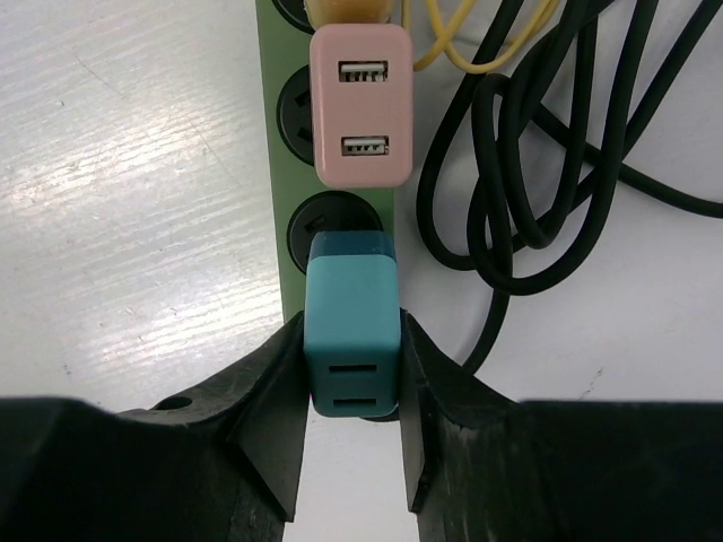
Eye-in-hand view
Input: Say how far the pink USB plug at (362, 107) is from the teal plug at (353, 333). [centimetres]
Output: 5.9 centimetres
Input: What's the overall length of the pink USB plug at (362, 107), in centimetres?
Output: 4.0 centimetres
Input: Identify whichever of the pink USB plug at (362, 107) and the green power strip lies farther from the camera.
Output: the green power strip
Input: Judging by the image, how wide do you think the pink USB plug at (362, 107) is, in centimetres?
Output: 2.6 centimetres
